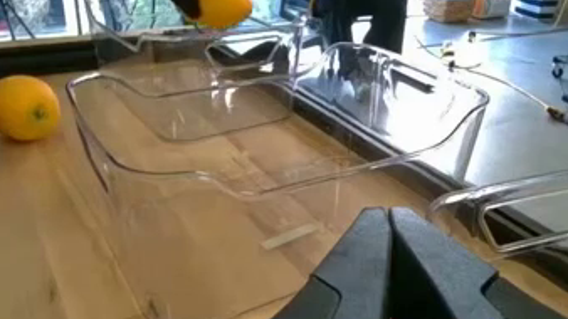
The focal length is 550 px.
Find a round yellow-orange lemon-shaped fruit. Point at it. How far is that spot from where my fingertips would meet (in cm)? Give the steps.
Where the fingertips would meet: pixel (394, 231), depth ≈ 10.9 cm
Round yellow-orange lemon-shaped fruit: pixel (21, 104), depth ≈ 48.0 cm
Forward = object depth − fingertip depth = 48.0 − 10.9 = 37.1 cm
Right of the fingertips ≈ -29.3 cm
Down from the fingertips ≈ -4.8 cm
Straight-line distance = √(forward² + right² + down²) = √(37.1² + (-29.3)² + (-4.8)²) = 47.5 cm
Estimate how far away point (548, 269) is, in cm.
36.7
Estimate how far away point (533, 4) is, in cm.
576.0
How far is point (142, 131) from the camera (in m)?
0.540
